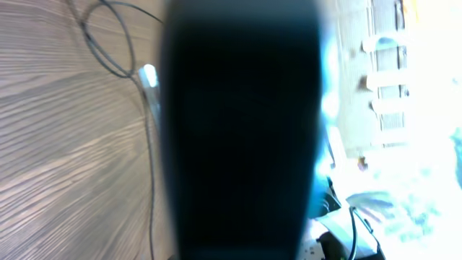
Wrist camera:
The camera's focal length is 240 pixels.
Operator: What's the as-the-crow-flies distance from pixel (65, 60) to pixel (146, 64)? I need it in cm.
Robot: The distance is about 28.0 cm.
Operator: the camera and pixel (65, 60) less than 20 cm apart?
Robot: No.
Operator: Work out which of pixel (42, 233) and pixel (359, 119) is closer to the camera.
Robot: Pixel (42, 233) is nearer.
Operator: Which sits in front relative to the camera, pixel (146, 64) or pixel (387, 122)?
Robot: Pixel (146, 64), I think.
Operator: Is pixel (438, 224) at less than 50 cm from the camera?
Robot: No.
